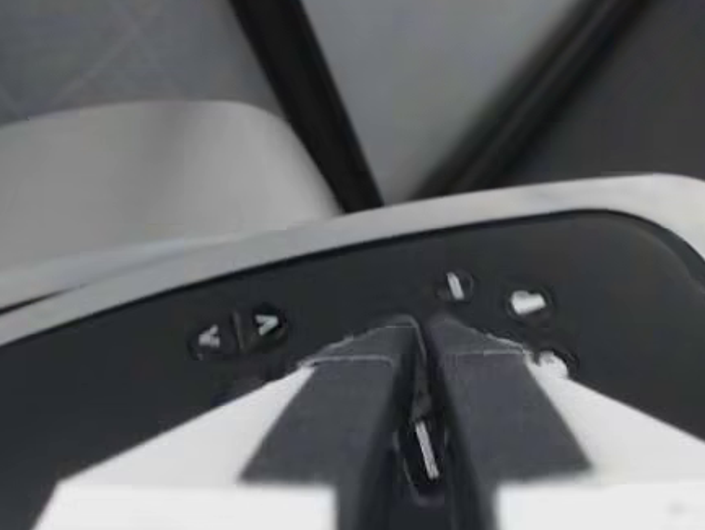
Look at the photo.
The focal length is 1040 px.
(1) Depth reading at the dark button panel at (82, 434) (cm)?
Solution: 21.2
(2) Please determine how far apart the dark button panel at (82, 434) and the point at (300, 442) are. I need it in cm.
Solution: 14.4
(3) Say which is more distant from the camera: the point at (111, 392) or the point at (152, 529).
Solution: point at (111, 392)
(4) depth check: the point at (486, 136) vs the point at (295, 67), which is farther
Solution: point at (486, 136)
